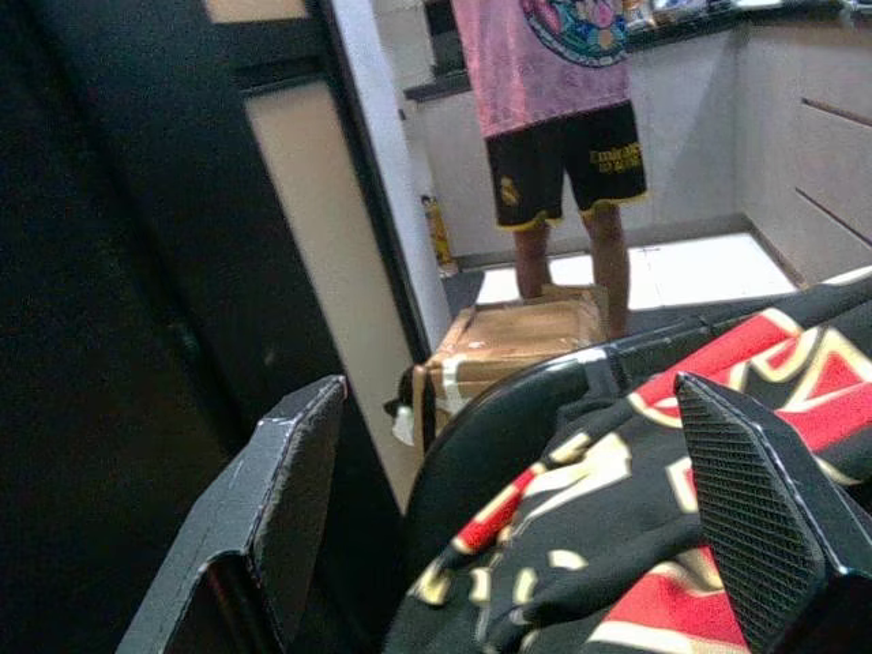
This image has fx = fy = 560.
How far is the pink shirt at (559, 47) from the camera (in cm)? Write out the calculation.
Physical size ≈ 32.5 cm
Opposite edges: (467, 69), (624, 32)
Size in the image = √((624 - 467)² + (69 - 32)²) = 161 px
Depth = focal length · physical size / size in the image = 560 · 32.5 / 161 = 113.0 cm
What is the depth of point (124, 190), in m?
0.197
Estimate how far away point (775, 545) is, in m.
0.075
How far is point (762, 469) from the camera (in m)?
0.081
